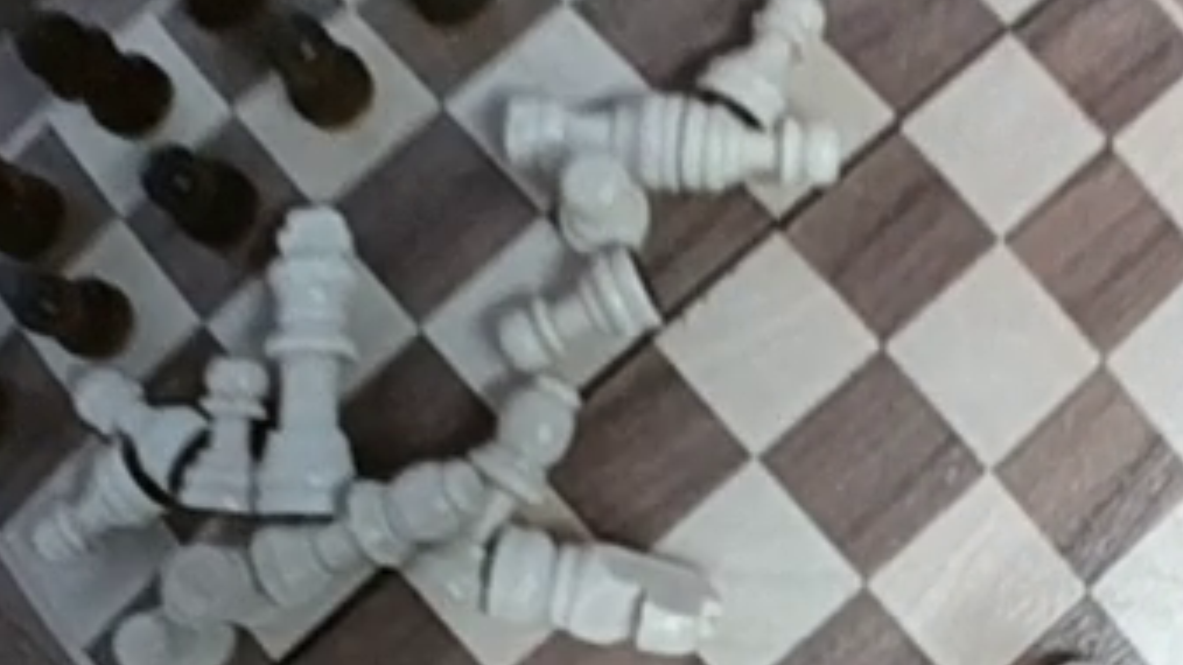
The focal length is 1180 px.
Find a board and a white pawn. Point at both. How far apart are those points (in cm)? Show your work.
Board: at (1128, 376), depth ~ 20.7 cm
White pawn: at (607, 306), depth ~ 19.5 cm
Difference across the image ~ 9.7 cm
Depth difference = 20.7 - 19.5 = 1.2 cm
Distance = sqrt(difference across the image**2 + depth difference**2) = sqrt(9.7**2 + 1.2**2) = 9.8 cm
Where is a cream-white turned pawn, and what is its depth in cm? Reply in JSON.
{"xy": [747, 78], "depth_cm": 19.4}
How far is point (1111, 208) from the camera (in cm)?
20.7
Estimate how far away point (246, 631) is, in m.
0.211
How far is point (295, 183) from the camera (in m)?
0.212
